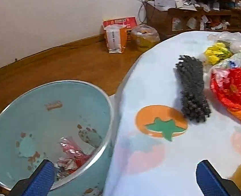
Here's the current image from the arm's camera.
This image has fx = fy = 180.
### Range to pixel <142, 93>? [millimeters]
Around 252 mm.

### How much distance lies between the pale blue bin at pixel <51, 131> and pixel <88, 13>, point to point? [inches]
Around 68.5 in.

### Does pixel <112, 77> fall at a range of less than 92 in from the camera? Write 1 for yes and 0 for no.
1

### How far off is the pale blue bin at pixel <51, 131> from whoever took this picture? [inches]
Around 14.6 in.

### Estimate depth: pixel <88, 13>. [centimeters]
Around 177.8 cm.

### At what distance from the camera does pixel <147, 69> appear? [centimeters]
Around 30.2 cm.

